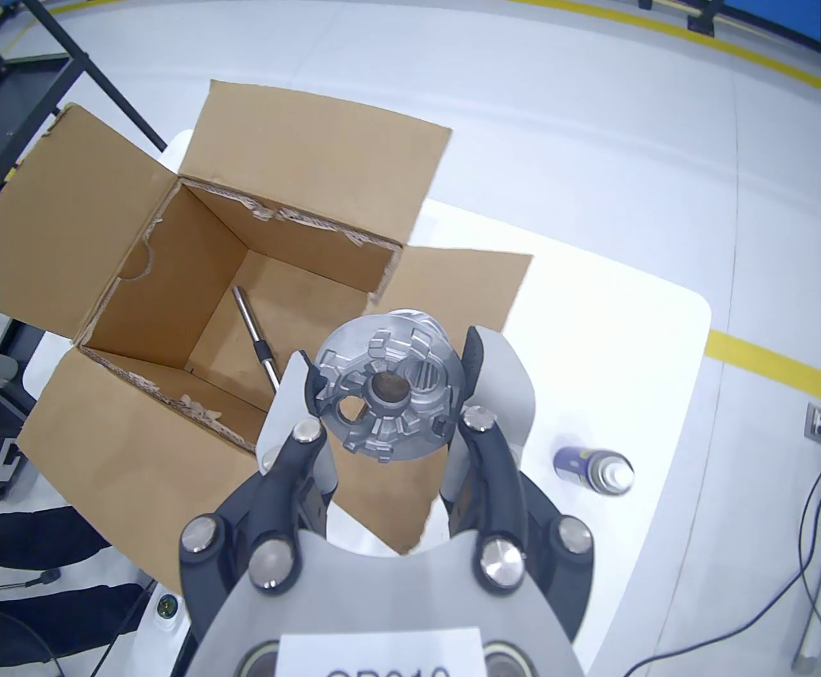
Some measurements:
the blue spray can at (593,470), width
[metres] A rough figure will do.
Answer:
0.04
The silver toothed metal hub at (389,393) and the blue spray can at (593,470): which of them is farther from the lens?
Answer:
blue spray can
